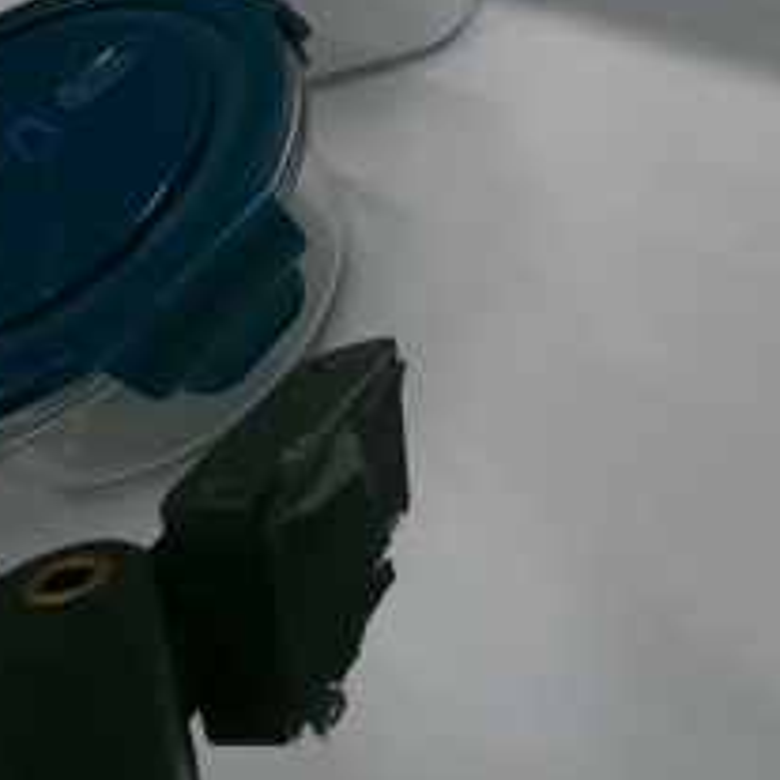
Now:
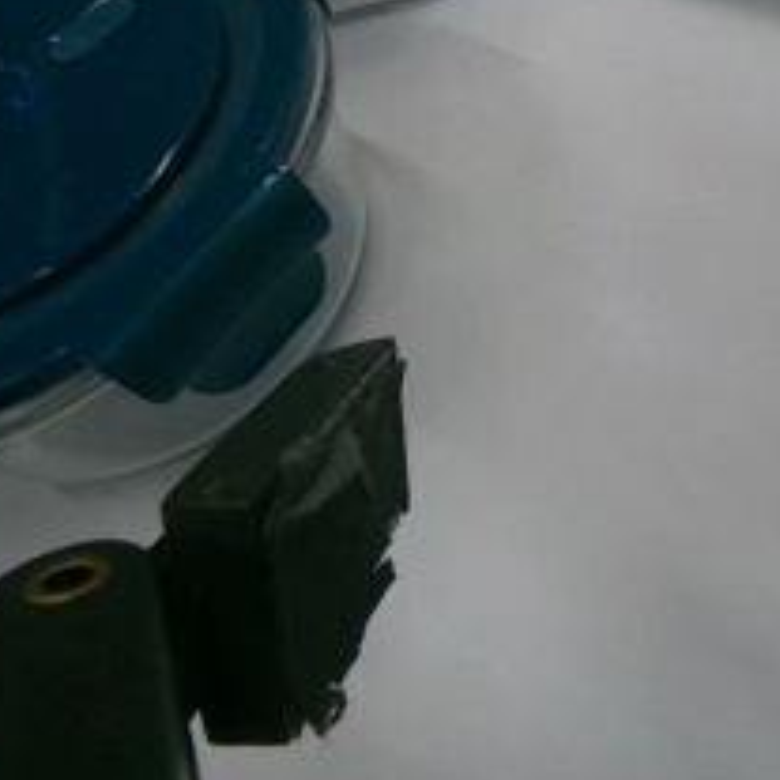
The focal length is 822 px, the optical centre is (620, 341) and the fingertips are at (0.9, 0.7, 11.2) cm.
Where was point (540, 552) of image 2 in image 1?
[531, 559]
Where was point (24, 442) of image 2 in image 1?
[32, 446]
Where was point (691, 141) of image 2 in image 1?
[670, 181]
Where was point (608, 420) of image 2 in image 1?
[592, 430]
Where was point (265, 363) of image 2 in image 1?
[249, 371]
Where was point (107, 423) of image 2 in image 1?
[109, 428]
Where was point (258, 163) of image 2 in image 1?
[242, 191]
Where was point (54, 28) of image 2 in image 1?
[63, 81]
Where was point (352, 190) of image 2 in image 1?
[330, 217]
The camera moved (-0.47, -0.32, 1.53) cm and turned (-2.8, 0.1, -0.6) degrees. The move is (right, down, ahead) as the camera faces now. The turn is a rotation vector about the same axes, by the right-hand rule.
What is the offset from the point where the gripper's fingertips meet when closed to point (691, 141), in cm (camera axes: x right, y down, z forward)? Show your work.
In image 1: (670, 181)
Lens distortion: small
With the camera's turn undone = (670, 181) rotated by (2.8, -0.1, 0.6) degrees = (671, 139)
Parallax in x = 671 - 691 = -20 px
Pixels from centre = 671 - 620 = 51 px
Depth = (focal length * move right - pixels from centre * move ahead) / parallax = (822 * (-0.47) - 51 * 1.53) / (-20) = (-386.34 - 78.03) / (-20) = -464.37 / (-20) = 23.2 cm
Right of the camera = (x - centre x) * depth / focal length = (691 - 620) * 23.2 / 822 = 2.0 cm
Down from the camera = (y - centre y) * depth / focal length = (141 - 341) * 23.2 / 822 = -5.6 cm
Offset = (right, down, depth) - fingertips = (2.0, -5.6, 23.2) - (0.9, 0.7, 11.2) = (1.1, -6.3, 12.0) cm
If I closed now, would that point be between the fingertips? no
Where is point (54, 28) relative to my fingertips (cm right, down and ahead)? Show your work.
In image 1: (63, 81)
Lens distortion: small
With the camera's turn undone = (63, 81) rotated by (2.8, -0.1, 0.6) degrees = (54, 30)
Parallax in y = 30 - 28 = 2 px, too small to triangulate
Estimated depth ~ 19.1 cm
Right of the camera ~ -13.3 cm
Down from the camera ~ -7.4 cm
Offset = (right, down, depth) - fingertips = (-13.3, -7.4, 19.1) - (0.9, 0.7, 11.2) = (-14.2, -8.1, 7.9) cm
If I closed now, would that point be between the fingertips? no
